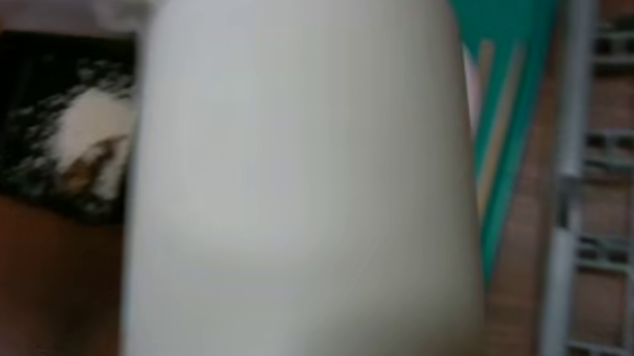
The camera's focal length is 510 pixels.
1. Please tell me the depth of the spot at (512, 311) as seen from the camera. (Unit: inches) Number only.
11.8
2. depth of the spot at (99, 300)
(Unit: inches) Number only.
14.9
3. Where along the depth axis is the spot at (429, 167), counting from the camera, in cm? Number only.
8.7
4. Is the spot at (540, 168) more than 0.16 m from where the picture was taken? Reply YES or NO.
YES
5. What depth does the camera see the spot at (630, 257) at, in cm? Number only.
28.2
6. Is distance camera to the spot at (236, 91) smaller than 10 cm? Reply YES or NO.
YES
